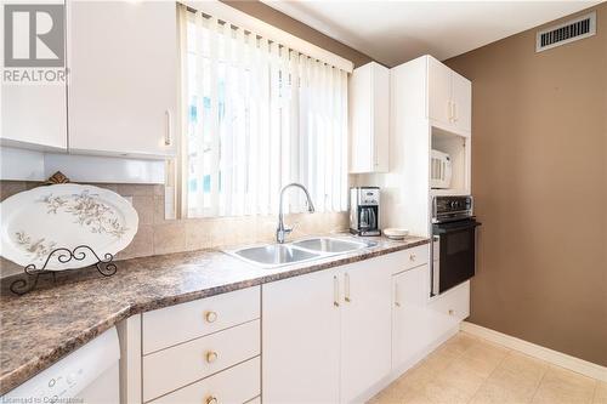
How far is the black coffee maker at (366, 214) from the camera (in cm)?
213.1
